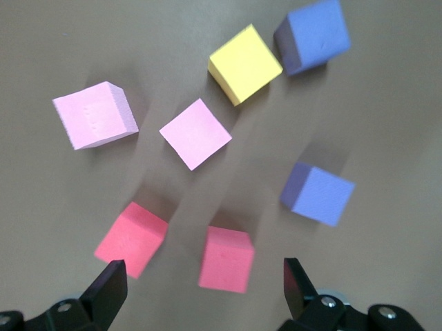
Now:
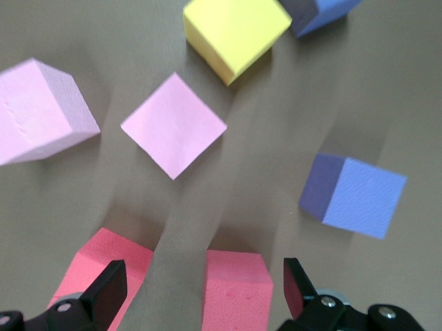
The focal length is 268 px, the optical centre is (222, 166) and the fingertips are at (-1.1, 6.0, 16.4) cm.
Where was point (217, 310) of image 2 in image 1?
[213, 266]
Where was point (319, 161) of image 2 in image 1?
[296, 168]
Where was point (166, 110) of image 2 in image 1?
[191, 123]
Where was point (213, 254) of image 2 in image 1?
[213, 229]
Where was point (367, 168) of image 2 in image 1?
[327, 175]
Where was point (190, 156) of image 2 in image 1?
[204, 156]
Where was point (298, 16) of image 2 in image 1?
[289, 63]
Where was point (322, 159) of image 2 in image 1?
[298, 166]
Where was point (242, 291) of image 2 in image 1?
[232, 253]
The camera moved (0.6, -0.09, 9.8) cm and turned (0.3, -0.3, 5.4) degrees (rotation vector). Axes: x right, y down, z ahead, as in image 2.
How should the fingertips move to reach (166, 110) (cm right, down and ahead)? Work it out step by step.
In image 1: (191, 123)
Lens distortion: small
With the camera's turn undone = (191, 123) rotated by (-0.3, 0.3, -5.4) degrees = (189, 127)
Shift in x = 189 - 166 = 23 px
Pixels from centre = 189 - 222 = -33 px
Depth = (focal length * move right - pixels from centre * move ahead) / shift = (268 * 0.6 - (-33) * 9.8) / 23 = (160.8 - (-323.4)) / 23 = 484.2 / 23 = 21.1 cm
Right of the camera = (x - centre x) * depth / focal length = (166 - 222) * 21.1 / 268 = -4.4 cm
Down from the camera = (y - centre y) * depth / focal length = (110 - 166) * 21.1 / 268 = -4.4 cm
From the fingertips = (right, down, depth) - fingertips = (-4.4, -4.4, 21.1) - (-1.1, 6.0, 16.4) = (-3.3, -10.4, 4.7) cm
Between the fingers? no
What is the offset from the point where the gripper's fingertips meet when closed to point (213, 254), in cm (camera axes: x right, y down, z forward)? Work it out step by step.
In image 1: (213, 229)
Lens distortion: small
With the camera's turn undone = (213, 229) rotated by (-0.3, 0.3, -5.4) degrees = (220, 231)
Shift in y = 231 - 254 = -23 px
Pixels from centre = 231 - 166 = 65 px
Depth = (focal length * move down - pixels from centre * move ahead) / shift = (268 * (-0.09) - 65 * 9.8) / (-23) = (-24.12 - 637) / (-23) = -661.12 / (-23) = 28.7 cm
Right of the camera = (x - centre x) * depth / focal length = (213 - 222) * 28.7 / 268 = -1.0 cm
Down from the camera = (y - centre y) * depth / focal length = (254 - 166) * 28.7 / 268 = 9.4 cm
From the fingertips = (right, down, depth) - fingertips = (-1.0, 9.4, 28.7) - (-1.1, 6.0, 16.4) = (0.1, 3.4, 12.3) cm
Between the fingers? no
